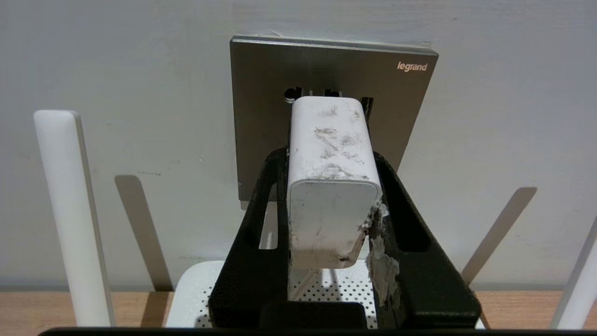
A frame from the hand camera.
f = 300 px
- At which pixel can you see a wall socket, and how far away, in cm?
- (261, 116), 14.2 cm
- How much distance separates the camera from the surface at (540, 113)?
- 16.0 cm
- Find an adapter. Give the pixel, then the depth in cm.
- (332, 177), 7.6 cm
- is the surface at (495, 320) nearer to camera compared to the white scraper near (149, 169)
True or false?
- Can't see any white scraper
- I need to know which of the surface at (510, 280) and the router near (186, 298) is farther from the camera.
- The surface at (510, 280)
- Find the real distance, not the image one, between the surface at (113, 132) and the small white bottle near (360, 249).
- No small white bottle in view
